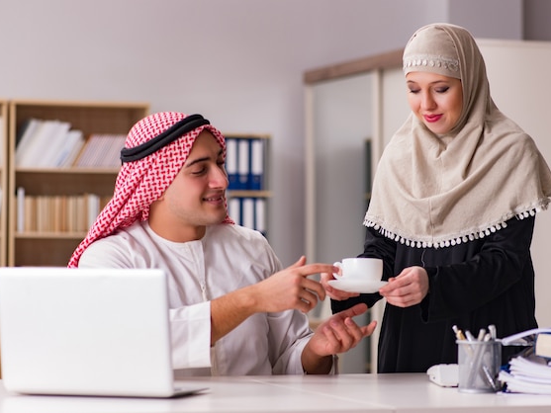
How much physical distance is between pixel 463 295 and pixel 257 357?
1.82ft

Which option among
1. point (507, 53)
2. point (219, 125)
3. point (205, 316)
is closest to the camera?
point (205, 316)

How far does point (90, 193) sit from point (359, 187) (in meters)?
1.68

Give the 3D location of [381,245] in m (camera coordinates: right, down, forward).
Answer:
(0.28, 0.10, 2.54)

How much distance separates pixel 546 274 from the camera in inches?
211

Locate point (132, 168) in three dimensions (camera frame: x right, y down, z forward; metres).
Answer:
(-0.36, -0.10, 2.45)

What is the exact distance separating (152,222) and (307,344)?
0.51 m

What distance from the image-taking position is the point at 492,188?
241cm

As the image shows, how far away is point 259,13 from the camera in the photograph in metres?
6.45

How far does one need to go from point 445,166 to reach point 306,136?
3.98 metres

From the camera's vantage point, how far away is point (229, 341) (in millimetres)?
2422

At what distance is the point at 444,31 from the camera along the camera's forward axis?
2.53 meters

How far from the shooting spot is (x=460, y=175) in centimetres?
245

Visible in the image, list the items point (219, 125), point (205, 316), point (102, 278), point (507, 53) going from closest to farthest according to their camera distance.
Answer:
point (102, 278) < point (205, 316) < point (507, 53) < point (219, 125)

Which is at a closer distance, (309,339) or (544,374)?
(544,374)

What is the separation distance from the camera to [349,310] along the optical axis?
7.60 ft

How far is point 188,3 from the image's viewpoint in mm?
6318

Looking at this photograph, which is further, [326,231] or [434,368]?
[326,231]

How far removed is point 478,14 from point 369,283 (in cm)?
448

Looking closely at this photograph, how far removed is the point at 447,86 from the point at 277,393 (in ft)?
3.32

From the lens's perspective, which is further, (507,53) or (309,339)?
(507,53)

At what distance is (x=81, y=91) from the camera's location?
6.11 meters

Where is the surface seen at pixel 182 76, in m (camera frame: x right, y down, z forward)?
(-0.61, -0.85, 6.32)
